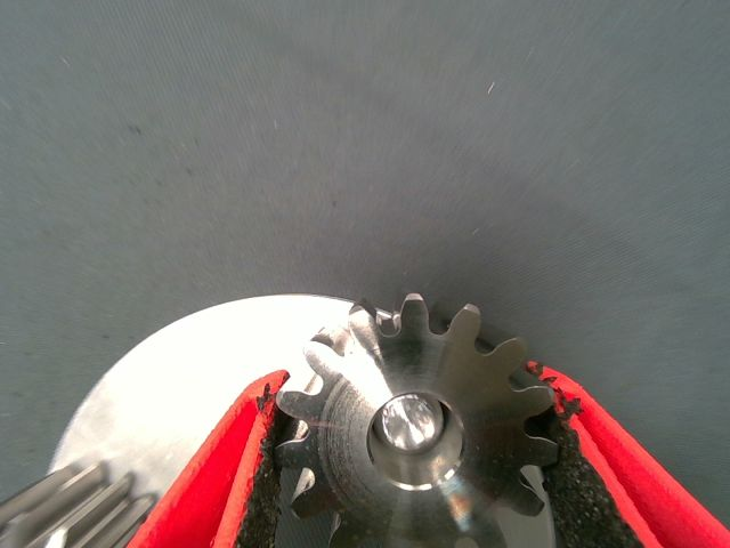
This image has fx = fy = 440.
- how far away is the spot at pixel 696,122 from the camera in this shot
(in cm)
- 12.1 centimeters
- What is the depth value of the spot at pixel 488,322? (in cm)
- 12.3 centimeters
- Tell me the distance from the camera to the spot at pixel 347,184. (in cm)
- 12.4 centimeters
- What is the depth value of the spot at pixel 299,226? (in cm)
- 12.4 centimeters
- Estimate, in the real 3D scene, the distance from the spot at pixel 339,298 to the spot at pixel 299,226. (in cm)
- 2.3 centimeters
